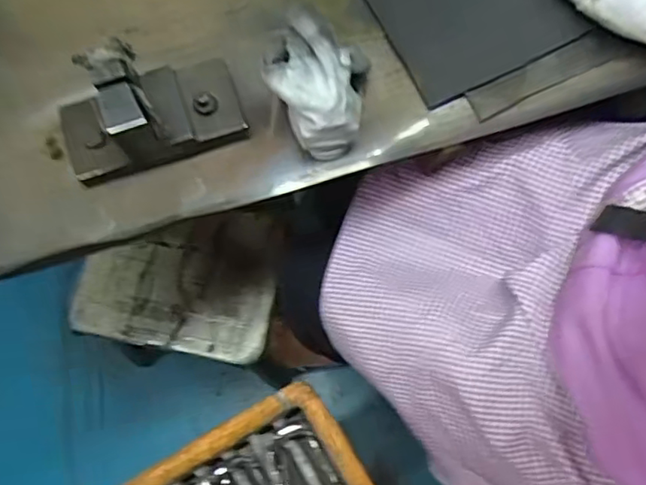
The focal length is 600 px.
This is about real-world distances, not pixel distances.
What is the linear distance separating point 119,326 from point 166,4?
0.478m

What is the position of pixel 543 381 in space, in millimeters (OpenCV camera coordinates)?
(175, 111, 466)

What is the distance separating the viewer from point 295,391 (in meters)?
0.644

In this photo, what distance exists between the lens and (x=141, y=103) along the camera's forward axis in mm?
406

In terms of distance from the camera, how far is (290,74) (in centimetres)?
41.6

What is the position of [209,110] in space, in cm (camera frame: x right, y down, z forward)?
(-8.4, -9.7, 45.2)

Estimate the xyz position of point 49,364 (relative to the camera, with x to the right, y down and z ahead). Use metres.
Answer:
(-0.625, 0.279, 1.357)

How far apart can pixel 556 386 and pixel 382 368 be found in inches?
6.18

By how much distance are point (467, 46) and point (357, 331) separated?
0.267 metres

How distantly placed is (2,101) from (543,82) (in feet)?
1.412

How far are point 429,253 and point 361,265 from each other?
66 millimetres

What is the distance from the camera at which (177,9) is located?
50.9cm

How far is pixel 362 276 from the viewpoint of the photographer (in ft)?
1.894

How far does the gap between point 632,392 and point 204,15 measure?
1.418 ft

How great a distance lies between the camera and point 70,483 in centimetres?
133.4

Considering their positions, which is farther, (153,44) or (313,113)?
(153,44)

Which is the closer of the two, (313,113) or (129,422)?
(313,113)

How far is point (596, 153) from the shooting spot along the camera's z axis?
1.667 feet

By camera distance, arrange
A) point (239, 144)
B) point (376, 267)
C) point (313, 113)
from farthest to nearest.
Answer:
point (376, 267)
point (239, 144)
point (313, 113)

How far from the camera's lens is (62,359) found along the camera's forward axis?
4.431 feet

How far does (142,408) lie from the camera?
1286 mm

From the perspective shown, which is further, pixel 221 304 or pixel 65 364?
pixel 65 364

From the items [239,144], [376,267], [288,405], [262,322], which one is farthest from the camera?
[262,322]
